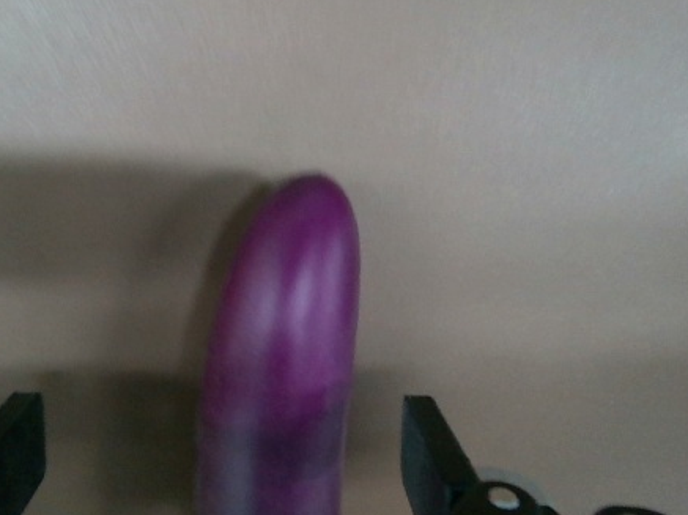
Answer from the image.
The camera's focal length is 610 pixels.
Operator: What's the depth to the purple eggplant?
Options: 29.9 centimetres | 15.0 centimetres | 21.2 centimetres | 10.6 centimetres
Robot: 15.0 centimetres
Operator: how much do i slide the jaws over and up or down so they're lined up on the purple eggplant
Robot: 1.4 centimetres to the right and 1.3 centimetres up
